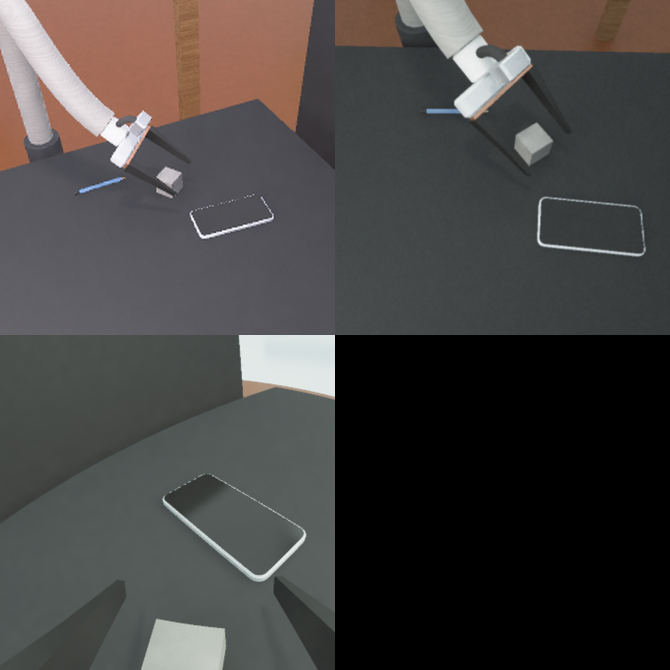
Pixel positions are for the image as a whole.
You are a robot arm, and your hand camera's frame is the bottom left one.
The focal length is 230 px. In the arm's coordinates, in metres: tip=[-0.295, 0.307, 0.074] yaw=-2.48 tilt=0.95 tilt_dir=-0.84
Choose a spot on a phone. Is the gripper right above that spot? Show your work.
Phone: pixel (236, 525)
Spot straight below the gripper: (207, 621)
Offset right in the image ≈ 0.033 m
Offset up in the image ≈ 0.093 m
Image right, in the arm's axes = (cos(yaw), sin(yaw)) = (cos(-2.48), sin(-2.48)) = (-0.789, -0.614)
Image up, in the arm's axes = (-sin(yaw), cos(yaw)) = (0.614, -0.789)
Move = offset right * image right + offset up * image up = 0.033 * (-0.789, -0.614) + 0.093 * (0.614, -0.789) = (0.031, -0.094) m
New position = tip + move = (-0.295, 0.307) + (0.031, -0.094) = (-0.264, 0.213) m
Length of the move = sqrt(0.031^2 + (-0.094)^2) = 0.099 m
Lined up (within 0.02 m)? 0.099 >= 0.02, so no
